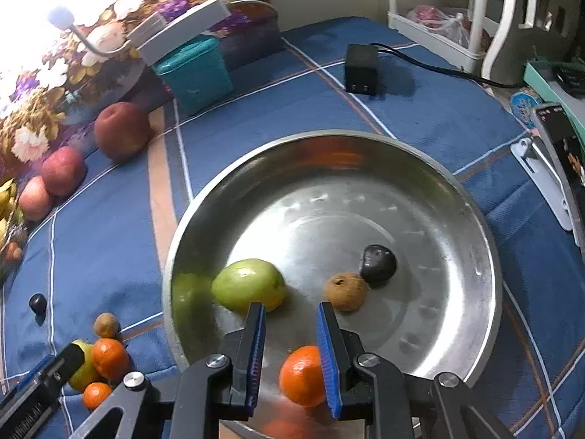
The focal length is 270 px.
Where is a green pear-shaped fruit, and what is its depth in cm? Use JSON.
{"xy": [247, 284], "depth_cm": 16.3}
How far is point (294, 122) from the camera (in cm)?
26.3
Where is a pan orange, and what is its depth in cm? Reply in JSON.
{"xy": [300, 376], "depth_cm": 13.6}
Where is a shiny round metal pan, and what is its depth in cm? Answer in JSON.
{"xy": [494, 272], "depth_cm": 13.6}
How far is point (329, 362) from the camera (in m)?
0.079
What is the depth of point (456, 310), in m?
0.156
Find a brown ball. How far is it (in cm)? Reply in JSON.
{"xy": [344, 290], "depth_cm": 16.3}
